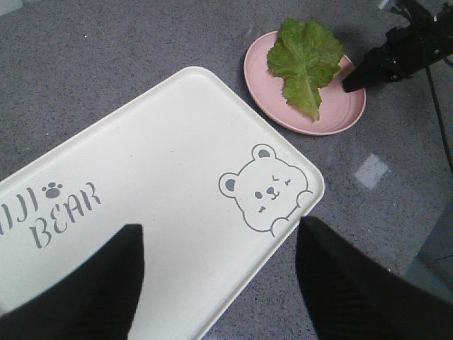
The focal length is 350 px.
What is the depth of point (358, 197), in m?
0.493
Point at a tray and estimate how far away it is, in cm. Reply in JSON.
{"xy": [185, 163], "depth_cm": 45.6}
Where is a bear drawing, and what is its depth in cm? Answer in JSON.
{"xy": [266, 189], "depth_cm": 46.3}
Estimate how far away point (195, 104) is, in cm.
50.1
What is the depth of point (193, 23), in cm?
58.6
